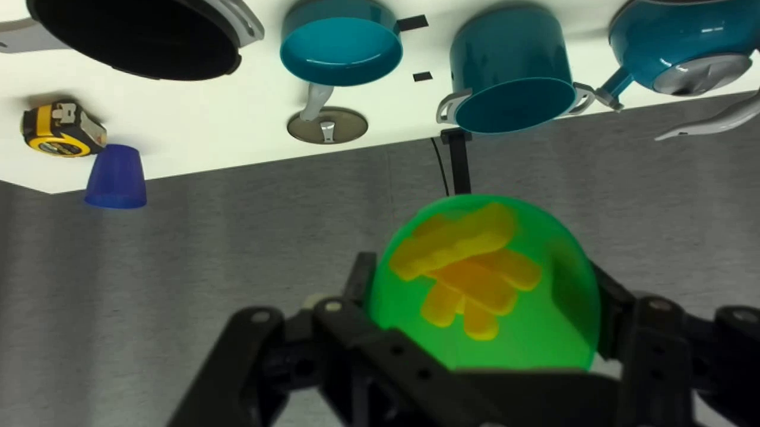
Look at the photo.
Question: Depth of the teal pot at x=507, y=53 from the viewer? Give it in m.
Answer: 0.374 meters from the camera.

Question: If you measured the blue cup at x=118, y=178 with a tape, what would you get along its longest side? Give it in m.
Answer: About 0.088 meters.

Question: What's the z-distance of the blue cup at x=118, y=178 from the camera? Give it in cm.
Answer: The depth is 58.7 centimeters.

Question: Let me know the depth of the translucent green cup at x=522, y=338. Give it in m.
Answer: I'd estimate 0.150 meters.

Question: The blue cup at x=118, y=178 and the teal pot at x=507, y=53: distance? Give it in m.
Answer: Roughly 0.518 meters.

